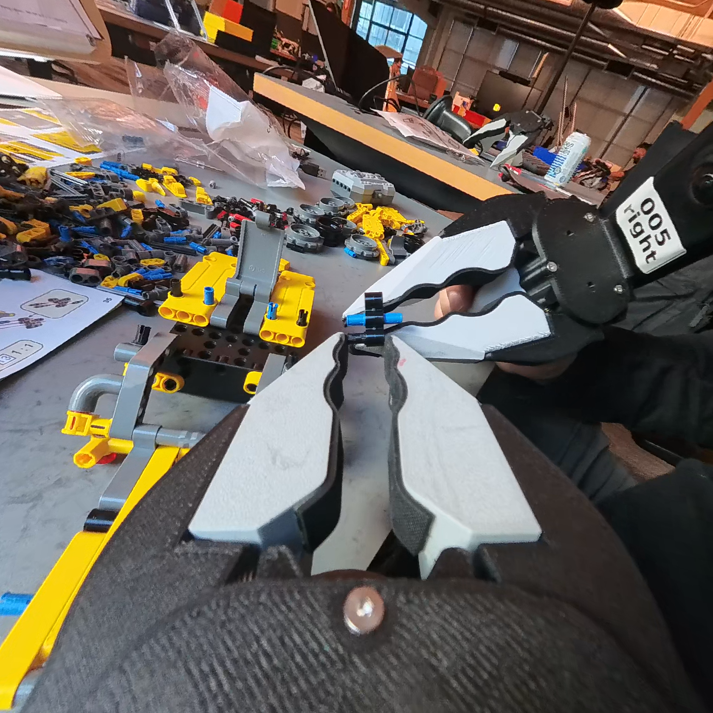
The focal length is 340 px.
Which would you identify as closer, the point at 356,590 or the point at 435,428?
the point at 356,590

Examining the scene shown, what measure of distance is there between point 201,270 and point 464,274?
15.0 centimetres

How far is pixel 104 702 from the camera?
41 millimetres

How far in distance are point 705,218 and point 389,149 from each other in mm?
623

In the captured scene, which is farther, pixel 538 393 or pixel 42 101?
pixel 42 101

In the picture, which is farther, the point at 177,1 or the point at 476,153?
the point at 177,1

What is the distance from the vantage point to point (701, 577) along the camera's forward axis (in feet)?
0.54

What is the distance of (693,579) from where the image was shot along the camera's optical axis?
0.17 metres

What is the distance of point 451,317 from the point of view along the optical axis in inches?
6.42

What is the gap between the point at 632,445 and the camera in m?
0.44

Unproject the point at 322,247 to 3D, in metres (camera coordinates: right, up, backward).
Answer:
(-0.034, 0.115, -0.372)

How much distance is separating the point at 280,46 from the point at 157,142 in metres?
5.43

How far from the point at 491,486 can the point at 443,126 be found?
100.5 cm

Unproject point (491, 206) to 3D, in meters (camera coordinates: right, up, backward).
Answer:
(0.072, 0.079, -0.183)

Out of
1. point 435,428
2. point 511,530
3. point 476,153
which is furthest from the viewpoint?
point 476,153

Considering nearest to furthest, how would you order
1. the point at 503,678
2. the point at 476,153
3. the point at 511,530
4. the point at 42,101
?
the point at 503,678
the point at 511,530
the point at 42,101
the point at 476,153

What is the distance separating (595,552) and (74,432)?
6.33 inches

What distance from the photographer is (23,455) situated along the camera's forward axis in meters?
0.13

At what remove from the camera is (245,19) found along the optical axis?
3.50 metres

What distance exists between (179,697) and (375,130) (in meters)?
0.78

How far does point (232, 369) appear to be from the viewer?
0.536 feet

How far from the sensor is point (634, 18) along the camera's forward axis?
474.6 cm

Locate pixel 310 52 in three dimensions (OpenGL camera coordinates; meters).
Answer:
(-0.553, 3.745, -4.434)
